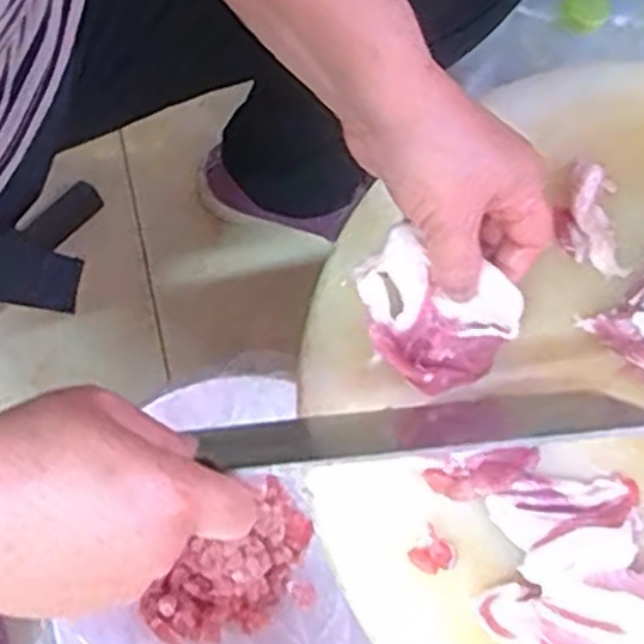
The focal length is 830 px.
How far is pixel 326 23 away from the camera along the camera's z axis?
351 mm

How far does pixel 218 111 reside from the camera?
0.774 m

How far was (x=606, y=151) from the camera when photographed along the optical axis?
1.743ft

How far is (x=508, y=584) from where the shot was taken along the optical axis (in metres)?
0.445

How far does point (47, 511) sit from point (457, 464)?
0.779ft

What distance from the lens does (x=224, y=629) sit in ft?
2.167

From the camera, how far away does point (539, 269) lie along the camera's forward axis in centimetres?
48.6

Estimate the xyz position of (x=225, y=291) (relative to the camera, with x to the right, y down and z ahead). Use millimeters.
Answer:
(-89, -28, 755)

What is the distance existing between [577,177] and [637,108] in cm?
8.0

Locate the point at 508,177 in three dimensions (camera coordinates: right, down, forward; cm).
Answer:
(8.0, -6.5, 38.3)

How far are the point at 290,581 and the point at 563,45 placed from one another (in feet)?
1.506

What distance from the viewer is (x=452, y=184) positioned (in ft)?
1.218

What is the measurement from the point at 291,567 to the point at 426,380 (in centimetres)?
30.4

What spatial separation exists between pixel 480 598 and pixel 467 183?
0.691 ft

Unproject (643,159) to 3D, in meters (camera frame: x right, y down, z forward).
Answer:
(0.187, -0.099, 0.528)

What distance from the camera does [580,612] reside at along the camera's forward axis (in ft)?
1.355

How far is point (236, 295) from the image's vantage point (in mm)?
753
